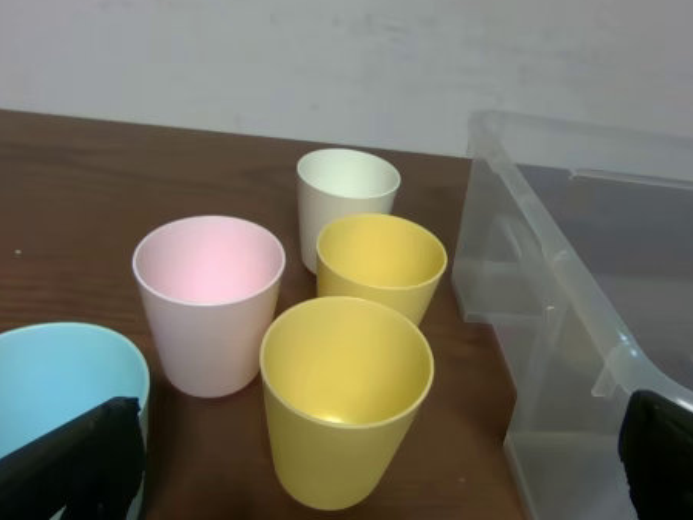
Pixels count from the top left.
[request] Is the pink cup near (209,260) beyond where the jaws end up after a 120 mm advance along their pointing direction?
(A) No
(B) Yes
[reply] (B) Yes
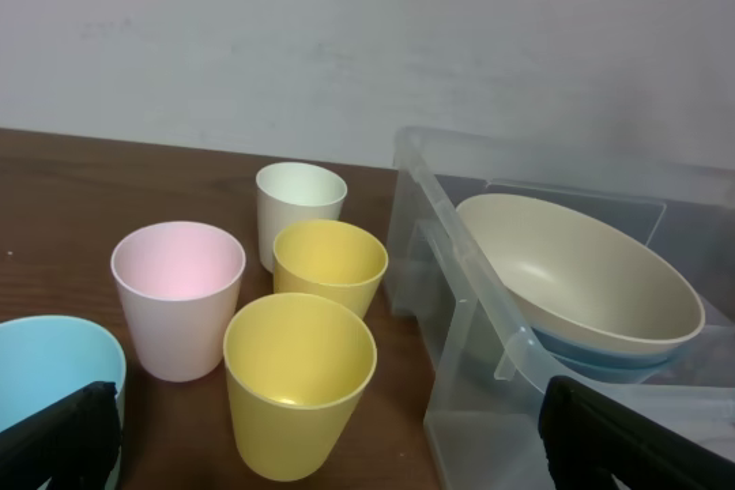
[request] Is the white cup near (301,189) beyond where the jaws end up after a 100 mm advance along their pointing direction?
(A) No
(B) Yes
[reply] (B) Yes
